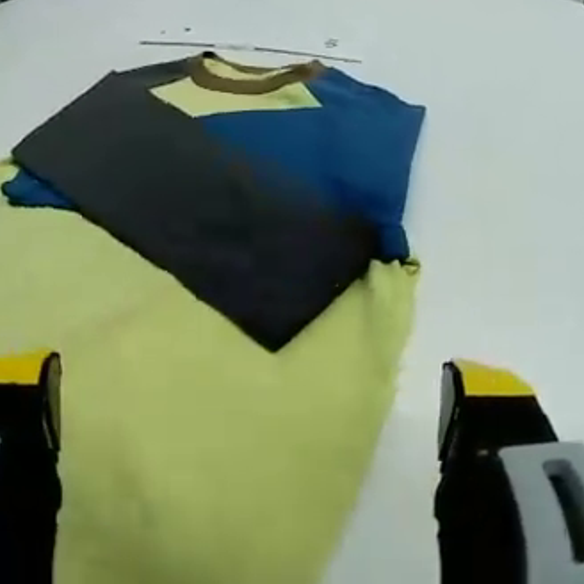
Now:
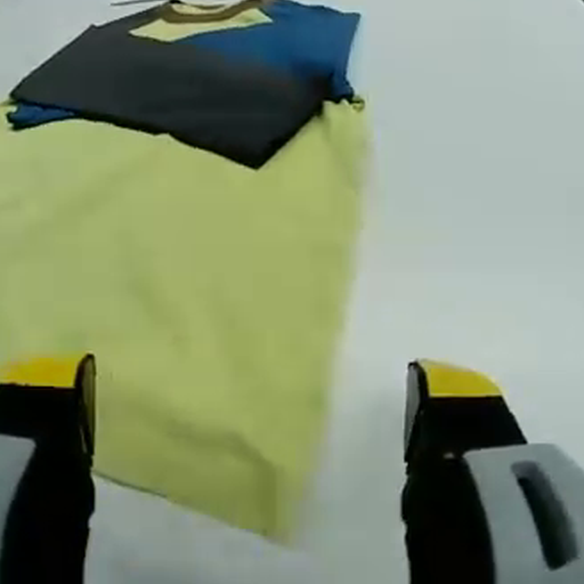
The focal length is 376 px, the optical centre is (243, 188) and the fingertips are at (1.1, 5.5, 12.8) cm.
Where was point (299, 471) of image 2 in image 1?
out of view
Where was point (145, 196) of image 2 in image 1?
[138, 363]
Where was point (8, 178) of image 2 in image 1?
out of view
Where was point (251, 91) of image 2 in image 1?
[282, 228]
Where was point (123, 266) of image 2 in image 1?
[109, 446]
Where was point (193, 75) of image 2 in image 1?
[212, 185]
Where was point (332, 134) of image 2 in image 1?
[374, 312]
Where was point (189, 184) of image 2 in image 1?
[191, 360]
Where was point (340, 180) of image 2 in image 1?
[375, 379]
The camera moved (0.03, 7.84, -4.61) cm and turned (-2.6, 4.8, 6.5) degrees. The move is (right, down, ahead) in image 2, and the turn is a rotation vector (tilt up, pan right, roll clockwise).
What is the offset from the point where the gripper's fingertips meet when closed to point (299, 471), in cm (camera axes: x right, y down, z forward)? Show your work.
Same point in image 1: out of view, so can't triangulate
Depth ≈ 10.5 cm
Right of the camera ≈ 2.0 cm
Down from the camera ≈ 10.1 cm
Offset = (right, down, depth) - fingertips = (2.0, 10.1, 10.5) - (1.1, 5.5, 12.8) = (0.9, 4.6, -2.3) cm
Between the fingers? no
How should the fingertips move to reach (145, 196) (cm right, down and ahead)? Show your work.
Same point in image 1: (138, 363)
Lens distortion: too large to triangulate
Depth ≈ 20.9 cm
Right of the camera ≈ -5.6 cm
Down from the camera ≈ 0.5 cm
Offset = (right, down, depth) - fingertips = (-5.6, 0.5, 20.9) - (1.1, 5.5, 12.8) = (-6.7, -5.0, 8.1) cm
Between the fingers? no
